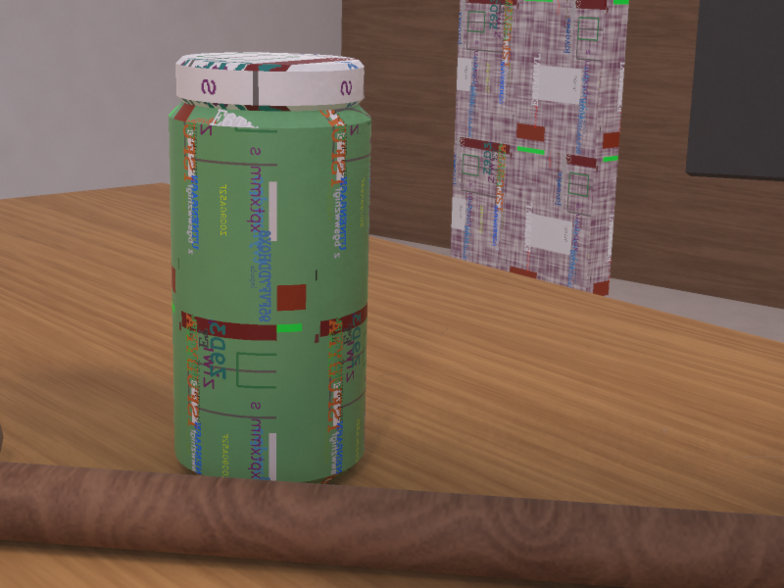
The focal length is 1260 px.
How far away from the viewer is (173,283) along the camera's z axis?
44.7 cm

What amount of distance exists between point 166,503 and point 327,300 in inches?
3.55

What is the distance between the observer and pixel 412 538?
0.379m

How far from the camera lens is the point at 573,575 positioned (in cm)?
37.7

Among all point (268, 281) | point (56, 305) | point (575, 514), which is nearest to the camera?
point (575, 514)

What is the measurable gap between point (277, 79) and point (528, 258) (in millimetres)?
1625

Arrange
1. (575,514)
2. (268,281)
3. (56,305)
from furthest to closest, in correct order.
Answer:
1. (56,305)
2. (268,281)
3. (575,514)

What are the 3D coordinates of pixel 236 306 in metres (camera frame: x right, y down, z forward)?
(-0.052, 0.004, 0.427)

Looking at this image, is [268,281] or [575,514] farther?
[268,281]

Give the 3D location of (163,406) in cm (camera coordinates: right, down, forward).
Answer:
(-9.7, 4.8, 53.5)

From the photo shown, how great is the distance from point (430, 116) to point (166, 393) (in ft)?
11.054

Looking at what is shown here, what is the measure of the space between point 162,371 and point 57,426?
8.0 cm

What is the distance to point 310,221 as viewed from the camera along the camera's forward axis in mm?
422

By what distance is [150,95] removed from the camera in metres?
3.425

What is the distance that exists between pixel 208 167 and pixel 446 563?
150 millimetres

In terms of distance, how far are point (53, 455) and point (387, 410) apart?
0.459 ft

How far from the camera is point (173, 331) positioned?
452mm

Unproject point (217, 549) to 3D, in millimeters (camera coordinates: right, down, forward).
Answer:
(-54, 78, 389)

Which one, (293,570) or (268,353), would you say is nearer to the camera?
(293,570)

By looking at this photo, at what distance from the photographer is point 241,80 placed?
16.16 inches

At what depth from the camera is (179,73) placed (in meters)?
0.428

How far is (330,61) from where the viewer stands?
43.3 centimetres
